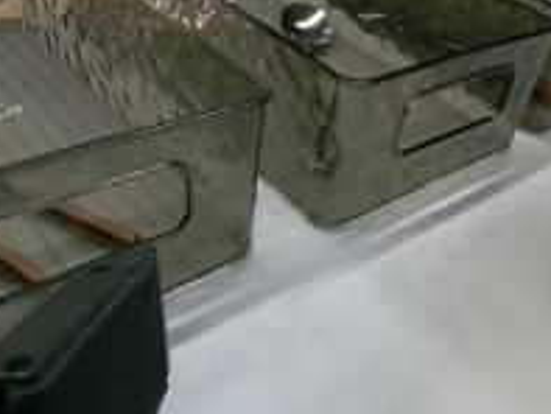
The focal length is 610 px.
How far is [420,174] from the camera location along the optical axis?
299mm

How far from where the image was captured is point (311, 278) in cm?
25.5

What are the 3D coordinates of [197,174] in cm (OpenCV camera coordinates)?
(-2.6, -1.1, 21.4)

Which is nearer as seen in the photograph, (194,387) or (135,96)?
(194,387)

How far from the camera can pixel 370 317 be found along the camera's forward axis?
240mm

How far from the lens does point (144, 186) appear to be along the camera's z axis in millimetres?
291

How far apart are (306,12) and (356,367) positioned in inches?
10.79

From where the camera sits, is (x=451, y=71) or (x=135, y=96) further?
(x=135, y=96)

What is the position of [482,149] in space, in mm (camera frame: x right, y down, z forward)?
(114, -32, 324)

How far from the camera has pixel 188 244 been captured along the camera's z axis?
0.761ft

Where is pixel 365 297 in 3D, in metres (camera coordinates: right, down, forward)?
(0.038, 0.038, 0.248)

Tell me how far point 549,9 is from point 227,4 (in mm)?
183

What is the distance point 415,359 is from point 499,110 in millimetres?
153

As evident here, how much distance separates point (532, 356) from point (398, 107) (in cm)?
11.6

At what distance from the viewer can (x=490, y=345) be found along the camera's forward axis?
9.13 inches

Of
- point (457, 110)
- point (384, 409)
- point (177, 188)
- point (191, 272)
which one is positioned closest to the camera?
point (384, 409)

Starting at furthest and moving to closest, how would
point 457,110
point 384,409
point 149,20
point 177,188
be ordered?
1. point 457,110
2. point 177,188
3. point 149,20
4. point 384,409

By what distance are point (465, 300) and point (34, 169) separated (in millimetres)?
172

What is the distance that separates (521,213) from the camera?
30.3 centimetres

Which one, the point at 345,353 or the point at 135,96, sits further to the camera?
the point at 135,96

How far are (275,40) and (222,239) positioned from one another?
8.4 cm

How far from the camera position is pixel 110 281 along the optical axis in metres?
0.089

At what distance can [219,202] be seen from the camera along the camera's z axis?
230mm
